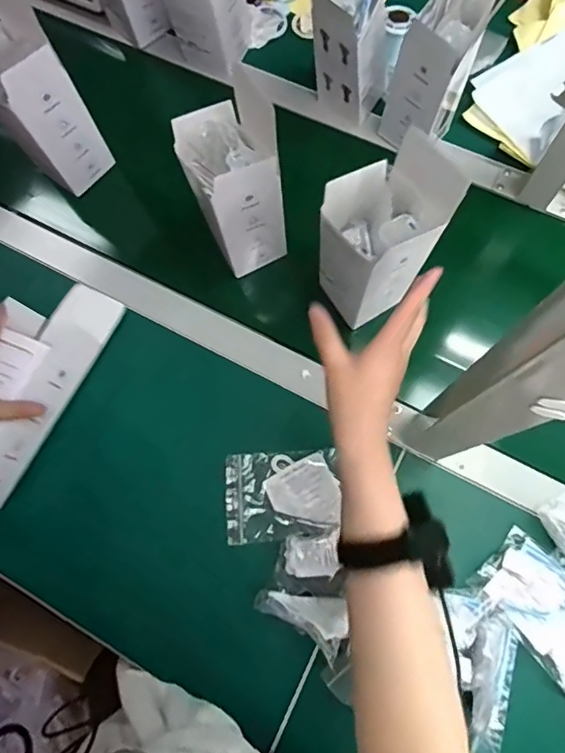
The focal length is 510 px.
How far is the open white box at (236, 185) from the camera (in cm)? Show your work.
Edges: (211, 105), (280, 258)
Physical span ≈ 18.3 cm
Span in the image = √((280 − 211)² + (258 − 105)²) = 168 px
Depth = focal length × physical span ÷ span in the image = 510 × 18.3 ÷ 168 = 55.6 cm
